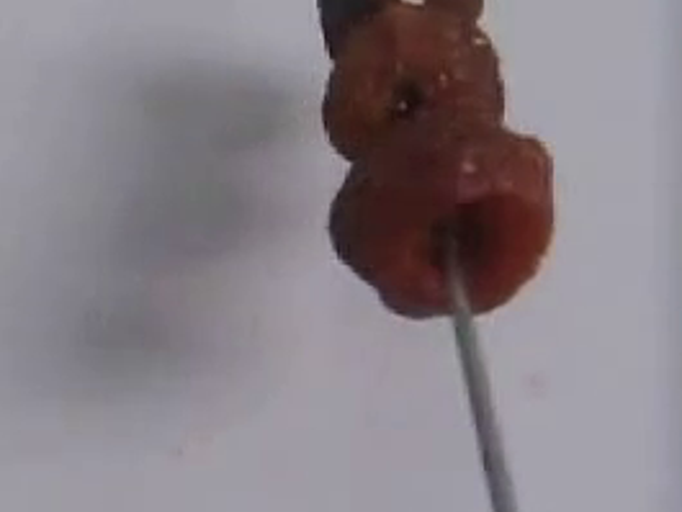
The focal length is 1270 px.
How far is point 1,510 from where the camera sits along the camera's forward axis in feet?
0.61

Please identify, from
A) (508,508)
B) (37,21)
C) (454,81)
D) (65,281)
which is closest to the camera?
(454,81)

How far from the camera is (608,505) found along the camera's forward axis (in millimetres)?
183

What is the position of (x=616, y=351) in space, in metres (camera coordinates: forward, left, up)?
(0.198, -0.042, -0.015)

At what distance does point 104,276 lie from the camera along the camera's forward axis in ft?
0.69

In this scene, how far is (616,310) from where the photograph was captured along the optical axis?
0.664 feet

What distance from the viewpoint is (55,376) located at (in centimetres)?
20.0

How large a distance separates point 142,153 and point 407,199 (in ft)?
0.31

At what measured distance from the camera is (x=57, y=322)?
20.5 cm

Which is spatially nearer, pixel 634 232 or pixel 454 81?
pixel 454 81

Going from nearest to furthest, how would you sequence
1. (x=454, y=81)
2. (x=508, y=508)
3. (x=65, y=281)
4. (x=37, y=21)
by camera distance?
(x=454, y=81) → (x=508, y=508) → (x=65, y=281) → (x=37, y=21)

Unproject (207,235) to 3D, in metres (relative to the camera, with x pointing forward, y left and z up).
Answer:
(0.214, 0.023, 0.004)

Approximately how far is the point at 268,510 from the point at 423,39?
0.235 feet

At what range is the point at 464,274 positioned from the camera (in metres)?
0.15

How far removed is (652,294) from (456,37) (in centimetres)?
6.4

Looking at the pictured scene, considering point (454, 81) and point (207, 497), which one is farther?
point (207, 497)

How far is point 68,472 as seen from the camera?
0.622 feet

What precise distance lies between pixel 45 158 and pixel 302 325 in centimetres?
6.0

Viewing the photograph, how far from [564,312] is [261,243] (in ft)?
0.17

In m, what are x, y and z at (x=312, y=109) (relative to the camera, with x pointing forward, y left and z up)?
(0.230, 0.005, 0.026)

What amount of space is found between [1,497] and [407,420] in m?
0.06

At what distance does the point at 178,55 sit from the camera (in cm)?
23.9

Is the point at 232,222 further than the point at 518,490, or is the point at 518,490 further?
the point at 232,222
